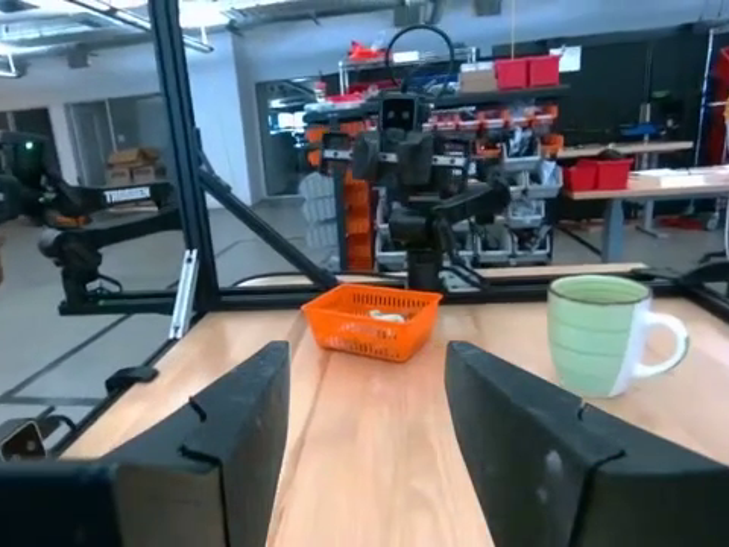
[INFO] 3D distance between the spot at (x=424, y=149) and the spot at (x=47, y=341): 3.123 meters.
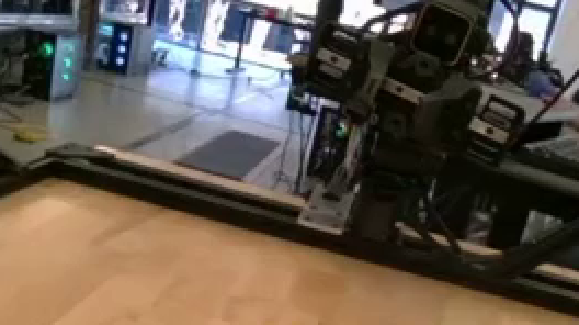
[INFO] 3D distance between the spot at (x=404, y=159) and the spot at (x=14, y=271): 0.398 meters.
